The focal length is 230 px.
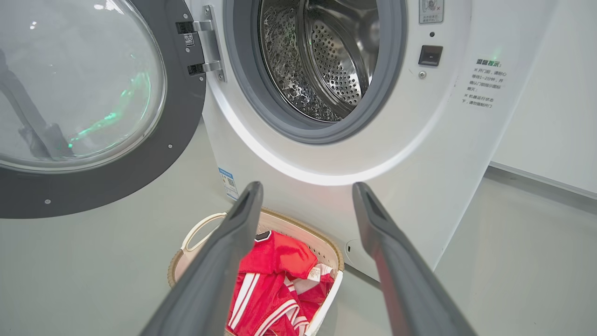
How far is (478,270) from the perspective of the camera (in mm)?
509

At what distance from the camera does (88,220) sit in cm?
68.3

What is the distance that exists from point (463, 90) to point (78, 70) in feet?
1.57

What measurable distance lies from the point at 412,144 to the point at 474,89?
9.1cm

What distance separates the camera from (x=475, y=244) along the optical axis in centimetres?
56.6

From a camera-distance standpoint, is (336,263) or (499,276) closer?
(336,263)

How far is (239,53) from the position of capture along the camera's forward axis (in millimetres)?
424

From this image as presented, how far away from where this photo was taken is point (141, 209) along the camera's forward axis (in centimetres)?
72.1

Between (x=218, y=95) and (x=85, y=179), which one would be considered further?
(x=218, y=95)

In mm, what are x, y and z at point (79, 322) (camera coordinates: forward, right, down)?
(448, -452, 285)

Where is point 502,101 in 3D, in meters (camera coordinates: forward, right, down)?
(0.217, 0.205, -0.083)

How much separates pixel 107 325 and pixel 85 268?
0.20 meters

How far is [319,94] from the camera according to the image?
2.459 feet

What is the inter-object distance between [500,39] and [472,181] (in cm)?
15.0

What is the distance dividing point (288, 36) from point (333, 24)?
13.4 cm

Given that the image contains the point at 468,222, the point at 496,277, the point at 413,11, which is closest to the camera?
the point at 413,11

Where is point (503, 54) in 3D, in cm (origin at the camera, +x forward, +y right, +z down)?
(20.0, 19.2, -12.1)

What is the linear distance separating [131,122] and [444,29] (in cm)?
45.8

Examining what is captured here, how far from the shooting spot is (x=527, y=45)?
0.19 m

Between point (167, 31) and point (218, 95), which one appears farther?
point (218, 95)

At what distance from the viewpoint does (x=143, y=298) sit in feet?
1.60

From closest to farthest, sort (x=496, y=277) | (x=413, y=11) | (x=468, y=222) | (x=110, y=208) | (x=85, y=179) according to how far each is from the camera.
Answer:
1. (x=413, y=11)
2. (x=85, y=179)
3. (x=496, y=277)
4. (x=468, y=222)
5. (x=110, y=208)

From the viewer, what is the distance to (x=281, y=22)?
0.63 metres
